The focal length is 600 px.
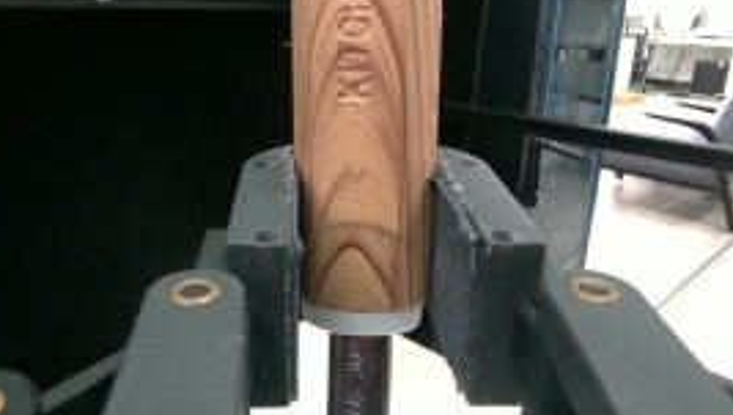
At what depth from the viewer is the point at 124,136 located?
118.7 cm

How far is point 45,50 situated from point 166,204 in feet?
1.315

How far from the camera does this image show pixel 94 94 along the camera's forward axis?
44.29 inches

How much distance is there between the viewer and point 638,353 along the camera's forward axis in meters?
0.064

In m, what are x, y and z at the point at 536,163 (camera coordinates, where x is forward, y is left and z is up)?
(1.627, -0.452, 0.119)

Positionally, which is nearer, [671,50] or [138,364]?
[138,364]

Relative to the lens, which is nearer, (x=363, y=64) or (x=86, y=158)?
(x=363, y=64)

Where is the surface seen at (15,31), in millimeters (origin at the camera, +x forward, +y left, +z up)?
(1003, 624, 312)

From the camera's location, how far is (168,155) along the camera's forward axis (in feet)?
4.162

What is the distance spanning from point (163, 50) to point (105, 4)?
0.177 m

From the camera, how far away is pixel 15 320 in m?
1.128

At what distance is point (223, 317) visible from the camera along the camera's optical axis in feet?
0.218

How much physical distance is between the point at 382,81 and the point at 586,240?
2258mm

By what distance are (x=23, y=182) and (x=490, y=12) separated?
1151 millimetres

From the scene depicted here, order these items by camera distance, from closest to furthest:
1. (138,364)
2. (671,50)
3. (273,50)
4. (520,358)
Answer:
(138,364) → (520,358) → (273,50) → (671,50)

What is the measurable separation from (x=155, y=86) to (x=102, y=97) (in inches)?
4.40

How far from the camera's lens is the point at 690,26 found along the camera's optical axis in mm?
4324

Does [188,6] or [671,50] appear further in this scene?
[671,50]

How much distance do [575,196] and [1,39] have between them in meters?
1.686

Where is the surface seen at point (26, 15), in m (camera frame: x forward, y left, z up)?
(1.005, 0.606, 0.342)

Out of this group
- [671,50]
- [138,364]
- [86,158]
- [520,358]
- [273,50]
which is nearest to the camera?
[138,364]

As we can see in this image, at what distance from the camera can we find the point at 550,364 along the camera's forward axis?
2.87 inches

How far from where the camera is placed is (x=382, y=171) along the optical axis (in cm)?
9.3
